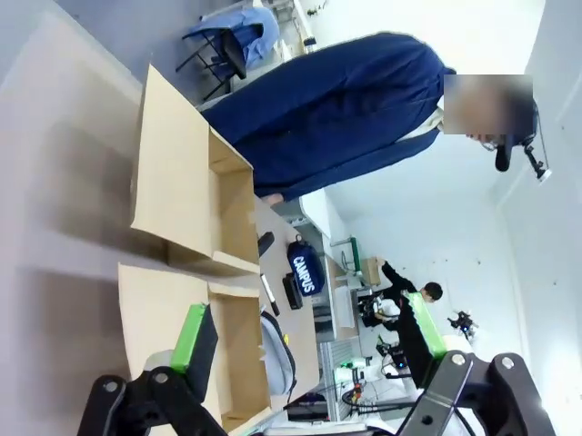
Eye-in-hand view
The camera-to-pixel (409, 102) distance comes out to 778 mm.
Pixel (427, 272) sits 3389 mm from the camera.
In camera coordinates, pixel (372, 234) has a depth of 3754 mm.
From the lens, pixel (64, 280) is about 310 mm away.
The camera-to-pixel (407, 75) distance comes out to 742 mm.
